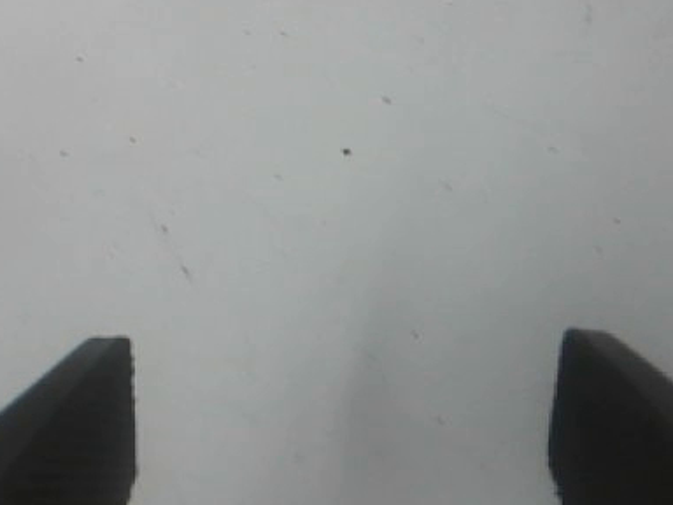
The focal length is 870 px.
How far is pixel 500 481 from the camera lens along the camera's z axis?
242mm

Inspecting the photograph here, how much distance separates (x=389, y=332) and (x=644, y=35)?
0.119m

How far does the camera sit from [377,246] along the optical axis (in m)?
0.251

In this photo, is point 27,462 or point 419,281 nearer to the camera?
point 27,462

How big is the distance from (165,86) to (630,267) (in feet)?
0.474

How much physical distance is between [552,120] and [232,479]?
0.136m

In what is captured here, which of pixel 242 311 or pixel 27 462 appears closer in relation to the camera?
pixel 27 462

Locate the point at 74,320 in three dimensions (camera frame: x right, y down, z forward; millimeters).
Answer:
(-72, 18, 247)

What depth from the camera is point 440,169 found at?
25.5 centimetres

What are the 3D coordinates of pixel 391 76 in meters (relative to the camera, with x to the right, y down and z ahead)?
(0.017, -0.053, 0.259)

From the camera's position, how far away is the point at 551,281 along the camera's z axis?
0.250 metres

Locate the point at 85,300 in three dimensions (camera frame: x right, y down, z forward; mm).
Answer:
(-70, 13, 248)

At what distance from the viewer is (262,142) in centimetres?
25.5

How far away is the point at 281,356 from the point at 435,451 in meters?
0.049

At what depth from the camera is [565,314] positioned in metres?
0.248

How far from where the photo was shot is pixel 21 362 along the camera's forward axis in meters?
0.245

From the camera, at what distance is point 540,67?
0.260 m

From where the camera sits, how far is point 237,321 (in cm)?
24.7

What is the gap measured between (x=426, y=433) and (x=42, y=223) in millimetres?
122

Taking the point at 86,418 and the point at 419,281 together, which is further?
the point at 419,281

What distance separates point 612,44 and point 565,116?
2.8 cm
